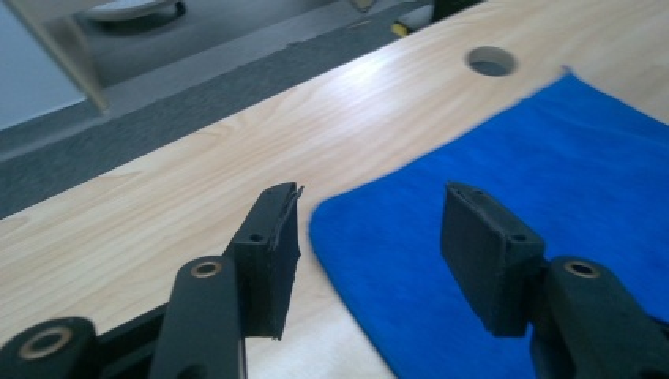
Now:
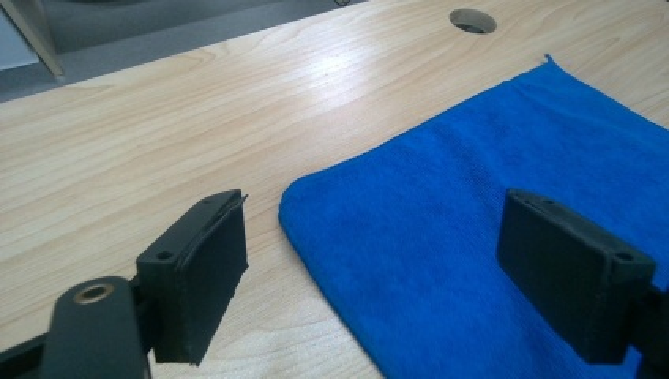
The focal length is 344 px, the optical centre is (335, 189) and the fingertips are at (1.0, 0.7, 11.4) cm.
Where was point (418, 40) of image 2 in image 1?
[433, 92]
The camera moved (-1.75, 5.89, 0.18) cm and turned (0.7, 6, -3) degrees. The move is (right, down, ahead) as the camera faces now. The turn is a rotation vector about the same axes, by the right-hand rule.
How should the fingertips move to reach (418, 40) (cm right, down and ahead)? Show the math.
Same point in image 1: (433, 92)
Lens distortion: small
With the camera's turn undone = (433, 92) rotated by (-0.7, -6, 3) degrees = (399, 103)
Disparity in y = 103 − 40 = 63 px
Pixels from centre = 103 − 189 = -86 px
Depth = (focal length × move down − pixels from centre × move ahead) / disparity = (344 × 5.89 − (-86) × 0.18) / 63 = (2026.16 − (-15.48)) / 63 = 2041.64 / 63 = 32.4 cm
Right of the camera ≈ 8.0 cm
Down from the camera ≈ -14.2 cm
Offset = (right, down, depth) − fingertips = (8.0, -14.2, 32.4) − (1.0, 0.7, 11.4) = (7.0, -14.9, 21.0) cm
Between the fingers? no
